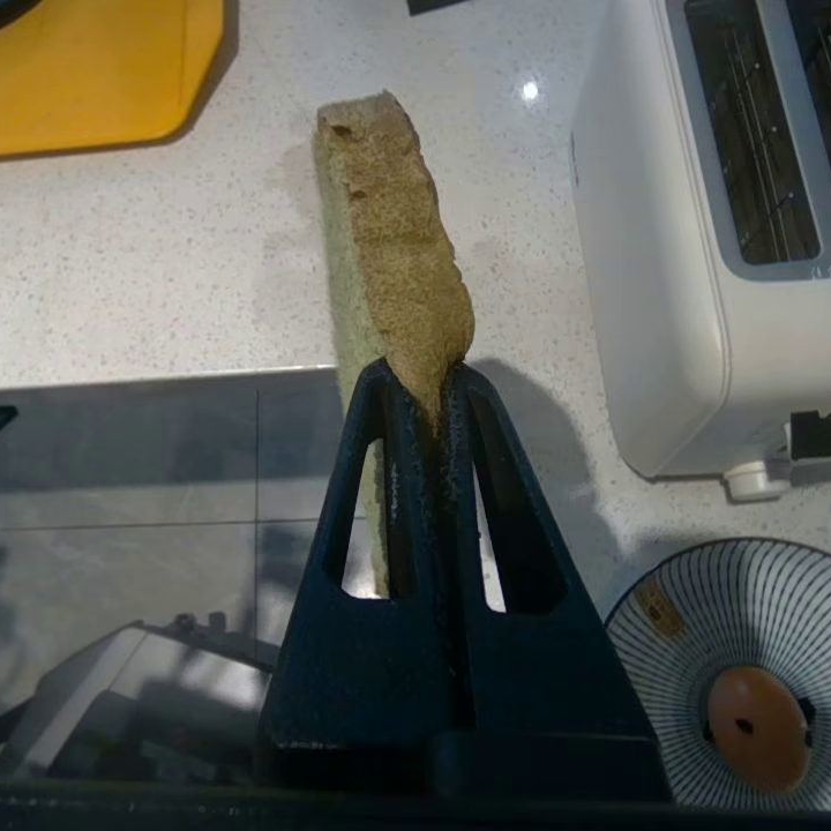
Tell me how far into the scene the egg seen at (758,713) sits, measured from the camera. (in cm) 35.2 cm.
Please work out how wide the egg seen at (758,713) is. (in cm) 4.4 cm.
